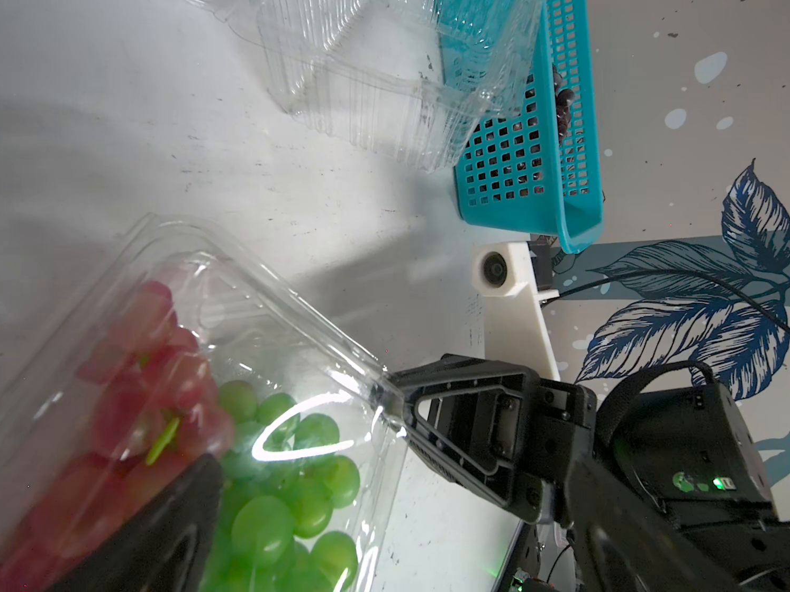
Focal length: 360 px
The approach-axis offset between the TCP and the basket @ column 528, row 183 is 241 millimeters.
The gripper's remaining advance to be level with the container @ column 398, row 42 is 283 millimeters.
Relative to the jaws, the side-to-side position of the container @ column 398, row 42 is 6 millimeters to the right.
To grasp the basket @ column 528, row 183, the jaws have to slide right.
